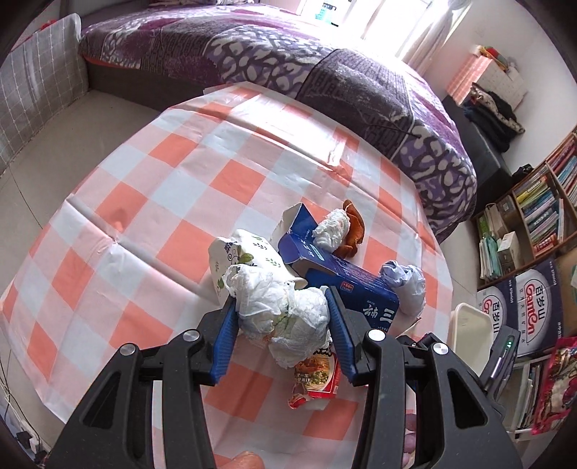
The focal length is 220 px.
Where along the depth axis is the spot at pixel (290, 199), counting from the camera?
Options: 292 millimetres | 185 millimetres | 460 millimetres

292 millimetres

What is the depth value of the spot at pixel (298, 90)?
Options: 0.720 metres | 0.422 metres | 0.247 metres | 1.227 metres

0.422 metres

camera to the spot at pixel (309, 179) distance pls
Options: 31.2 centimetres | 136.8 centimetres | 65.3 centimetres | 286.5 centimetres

31.2 centimetres

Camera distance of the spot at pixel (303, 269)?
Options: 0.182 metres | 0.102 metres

0.182 metres

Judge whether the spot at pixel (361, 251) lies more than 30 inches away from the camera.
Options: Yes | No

No

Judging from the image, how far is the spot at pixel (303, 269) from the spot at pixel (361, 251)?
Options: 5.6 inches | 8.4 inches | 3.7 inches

5.6 inches

